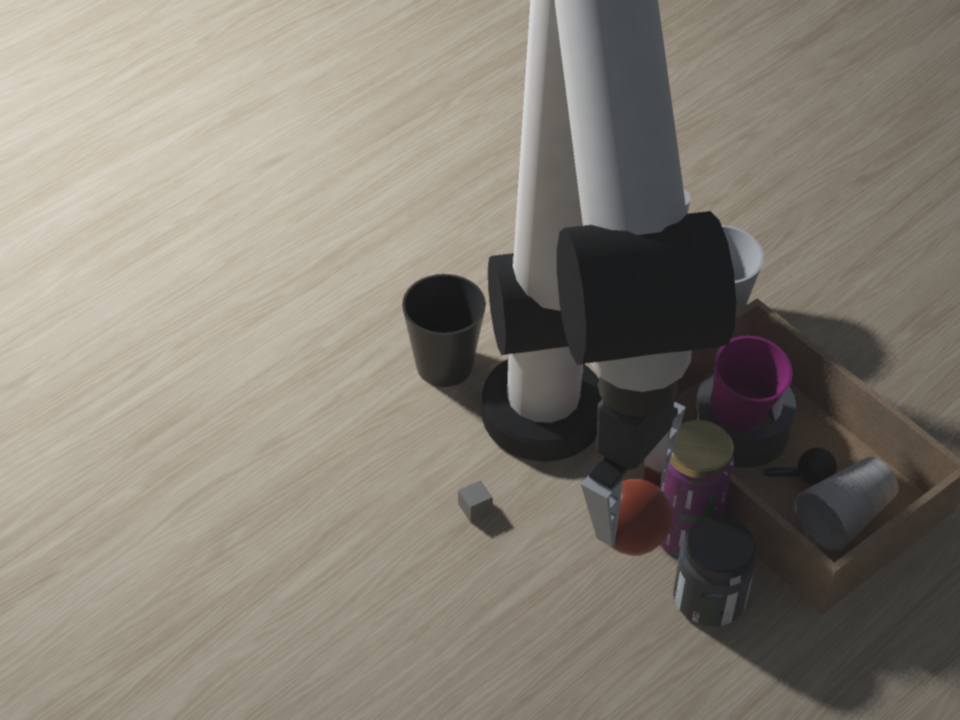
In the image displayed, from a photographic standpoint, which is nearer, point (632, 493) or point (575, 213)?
point (632, 493)

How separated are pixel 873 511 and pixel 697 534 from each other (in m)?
0.205

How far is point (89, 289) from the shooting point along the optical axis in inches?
76.54

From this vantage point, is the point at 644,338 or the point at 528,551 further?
the point at 528,551

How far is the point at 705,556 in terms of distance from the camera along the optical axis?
1593mm

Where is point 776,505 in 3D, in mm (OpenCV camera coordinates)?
(308, 151, 1749)

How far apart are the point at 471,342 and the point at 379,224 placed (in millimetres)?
283

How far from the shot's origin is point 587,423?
1.777 m

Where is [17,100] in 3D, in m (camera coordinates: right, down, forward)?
(-0.593, -0.333, 2.162)

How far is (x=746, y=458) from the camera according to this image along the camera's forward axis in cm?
176.9

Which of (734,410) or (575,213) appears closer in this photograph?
(575,213)

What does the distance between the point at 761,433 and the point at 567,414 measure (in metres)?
0.203

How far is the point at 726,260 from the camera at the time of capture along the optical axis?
1.191 metres

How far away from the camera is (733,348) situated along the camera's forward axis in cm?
173.1

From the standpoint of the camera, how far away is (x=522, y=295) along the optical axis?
64.44 inches

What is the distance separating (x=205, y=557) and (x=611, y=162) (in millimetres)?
704

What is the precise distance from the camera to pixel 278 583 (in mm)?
1682
